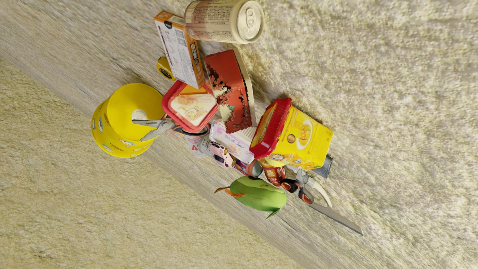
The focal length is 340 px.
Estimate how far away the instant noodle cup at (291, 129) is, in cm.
65.1
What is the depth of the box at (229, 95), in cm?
63.4
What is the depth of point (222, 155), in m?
0.942
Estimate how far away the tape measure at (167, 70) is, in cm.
81.2
